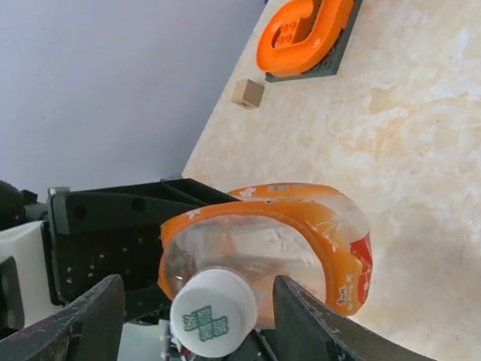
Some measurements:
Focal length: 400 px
> From the camera's view, which side of the white cap at (213, 307) should I push, right or left, to slide it toward the bottle at (290, 232)?
Left.
> In the camera image, is it false that the white cap at (213, 307) isn't on the bottle at (290, 232)'s left?
Yes.
> If the screen darkens row by row starting at the bottom, which of the white cap at (213, 307) or the bottle at (290, 232) goes dark first?
The white cap.
